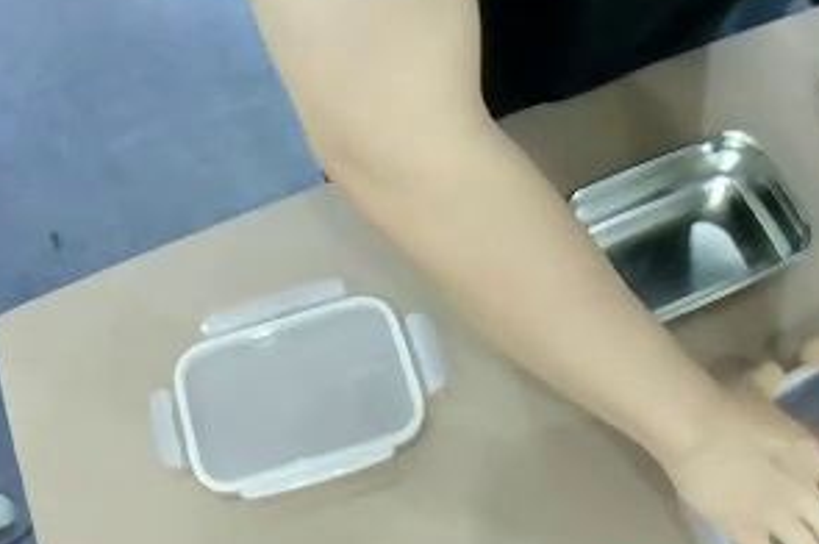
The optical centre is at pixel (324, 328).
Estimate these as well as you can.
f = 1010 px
What is the position of the clip lid expressed in the camera frame? Axes: x right, y down, z forward. Answer in metres.
(-0.025, 0.053, 0.796)
